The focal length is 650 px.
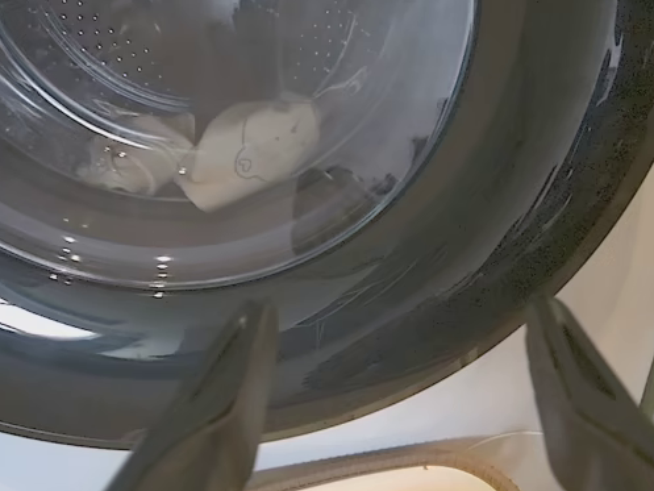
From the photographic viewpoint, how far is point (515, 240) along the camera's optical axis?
0.328 m

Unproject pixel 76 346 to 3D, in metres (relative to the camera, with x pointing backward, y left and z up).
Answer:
(-0.377, 0.138, -0.056)

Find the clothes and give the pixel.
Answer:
(248, 141)

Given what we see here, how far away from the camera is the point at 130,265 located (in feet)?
1.232

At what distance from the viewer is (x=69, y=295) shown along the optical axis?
370mm

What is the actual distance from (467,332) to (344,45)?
0.550ft

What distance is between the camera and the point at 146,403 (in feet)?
1.255

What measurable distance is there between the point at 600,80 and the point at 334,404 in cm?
23.2

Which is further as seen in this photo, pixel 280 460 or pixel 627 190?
pixel 280 460

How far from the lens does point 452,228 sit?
1.096 feet

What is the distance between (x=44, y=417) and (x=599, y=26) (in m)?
0.358

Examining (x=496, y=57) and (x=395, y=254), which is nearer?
(x=496, y=57)

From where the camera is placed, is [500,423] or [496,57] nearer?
[496,57]

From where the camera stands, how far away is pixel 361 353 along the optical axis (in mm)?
369

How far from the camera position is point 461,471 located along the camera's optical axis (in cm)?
47.0

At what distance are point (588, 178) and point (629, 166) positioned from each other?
0.067 feet

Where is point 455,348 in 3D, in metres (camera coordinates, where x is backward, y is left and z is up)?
(-0.361, -0.072, -0.058)

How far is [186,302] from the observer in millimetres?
378
